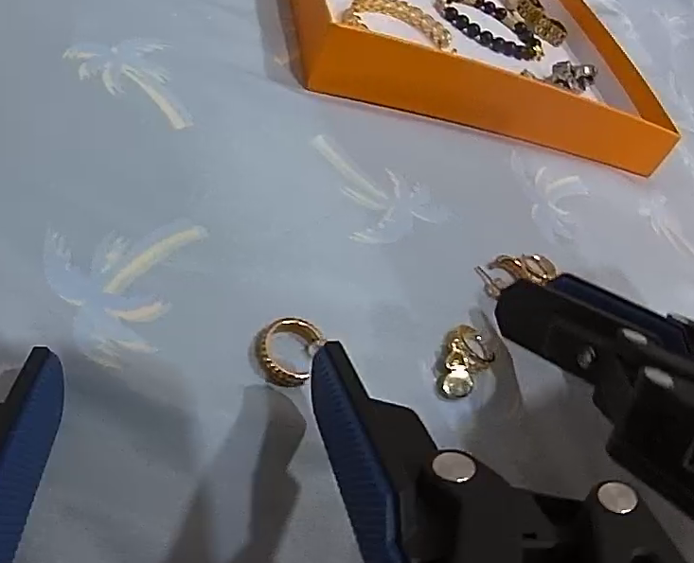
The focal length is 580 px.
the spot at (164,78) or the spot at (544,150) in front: spot at (164,78)
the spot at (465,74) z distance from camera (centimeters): 21.9
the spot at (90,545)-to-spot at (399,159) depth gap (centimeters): 10.9
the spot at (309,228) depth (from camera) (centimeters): 17.5
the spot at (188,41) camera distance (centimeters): 20.8
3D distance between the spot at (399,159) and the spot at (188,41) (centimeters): 9.4
